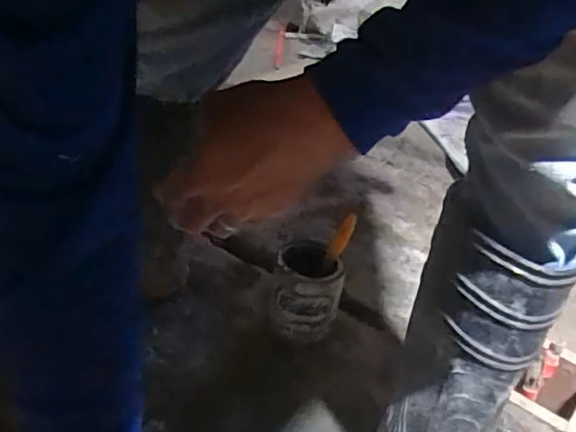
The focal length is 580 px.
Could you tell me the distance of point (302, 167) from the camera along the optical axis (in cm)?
36.2

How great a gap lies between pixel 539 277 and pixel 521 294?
0.067ft

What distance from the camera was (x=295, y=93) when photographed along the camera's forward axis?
35.2 cm

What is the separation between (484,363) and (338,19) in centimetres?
192.9

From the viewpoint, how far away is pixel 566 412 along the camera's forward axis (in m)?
0.754

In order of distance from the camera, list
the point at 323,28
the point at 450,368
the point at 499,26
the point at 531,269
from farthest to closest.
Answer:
the point at 323,28 > the point at 450,368 > the point at 531,269 > the point at 499,26

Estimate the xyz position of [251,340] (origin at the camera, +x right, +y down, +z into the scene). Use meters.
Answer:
(-0.058, 0.196, 0.905)

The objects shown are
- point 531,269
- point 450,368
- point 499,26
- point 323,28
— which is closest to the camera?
point 499,26

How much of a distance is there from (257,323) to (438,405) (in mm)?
433

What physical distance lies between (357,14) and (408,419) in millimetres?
1872

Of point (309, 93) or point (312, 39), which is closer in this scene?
point (309, 93)

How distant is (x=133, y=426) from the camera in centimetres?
36.3

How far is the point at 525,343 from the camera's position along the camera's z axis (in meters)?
0.462

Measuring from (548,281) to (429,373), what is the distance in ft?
0.524

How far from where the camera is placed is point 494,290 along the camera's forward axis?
1.486ft

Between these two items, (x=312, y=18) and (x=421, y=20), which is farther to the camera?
(x=312, y=18)

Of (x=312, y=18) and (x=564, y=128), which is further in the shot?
(x=312, y=18)

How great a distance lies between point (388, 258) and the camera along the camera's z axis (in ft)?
3.819

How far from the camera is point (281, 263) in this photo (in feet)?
2.786

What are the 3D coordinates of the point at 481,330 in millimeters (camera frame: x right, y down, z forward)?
(157, 93, 470)

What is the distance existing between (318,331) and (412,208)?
678 millimetres

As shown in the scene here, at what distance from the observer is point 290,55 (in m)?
2.310

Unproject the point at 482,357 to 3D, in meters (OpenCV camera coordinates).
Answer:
(0.160, 0.116, 0.475)
